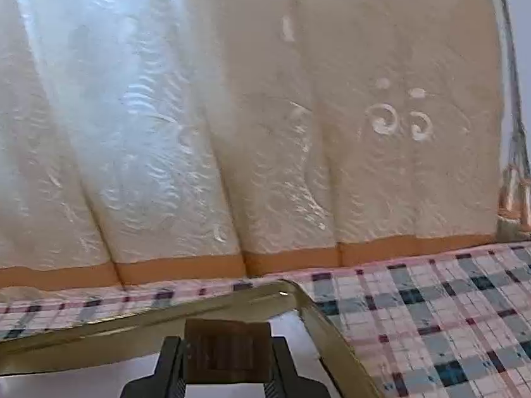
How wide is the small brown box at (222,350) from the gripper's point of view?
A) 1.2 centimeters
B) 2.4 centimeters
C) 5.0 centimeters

B

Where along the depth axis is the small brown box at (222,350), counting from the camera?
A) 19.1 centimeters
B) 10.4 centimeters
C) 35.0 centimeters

B

